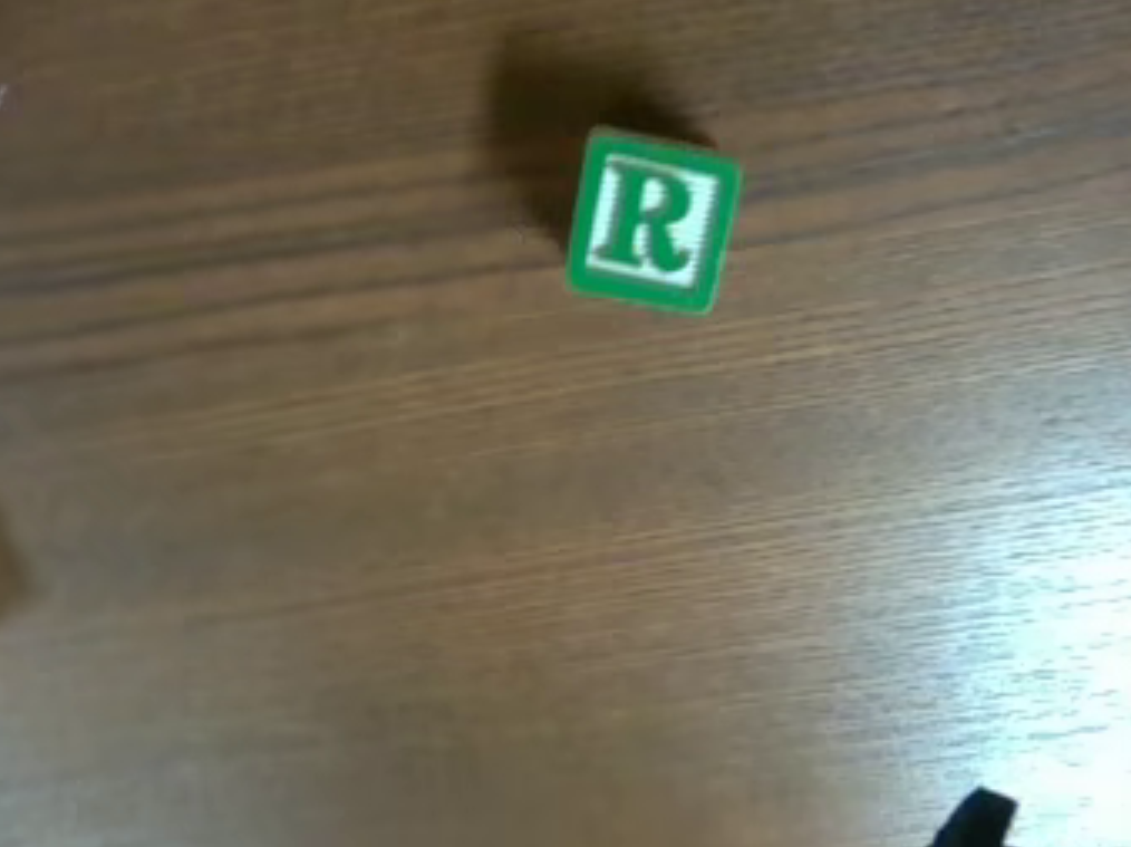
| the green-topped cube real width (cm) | 2.9 |
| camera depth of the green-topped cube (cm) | 21.3 |
